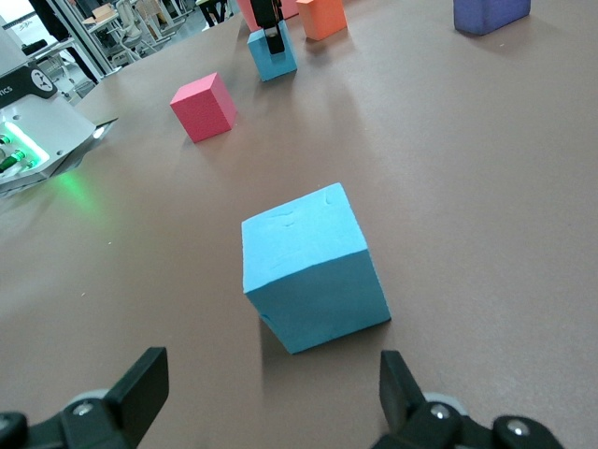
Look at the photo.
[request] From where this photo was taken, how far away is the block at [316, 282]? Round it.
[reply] about 18 cm
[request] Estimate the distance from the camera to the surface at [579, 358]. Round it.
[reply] about 16 cm
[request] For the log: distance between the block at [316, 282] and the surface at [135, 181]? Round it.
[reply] about 38 cm
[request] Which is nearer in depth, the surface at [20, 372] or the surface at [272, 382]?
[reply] the surface at [272, 382]
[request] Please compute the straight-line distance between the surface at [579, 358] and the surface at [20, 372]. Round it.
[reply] about 37 cm
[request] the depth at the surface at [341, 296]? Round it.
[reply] about 18 cm
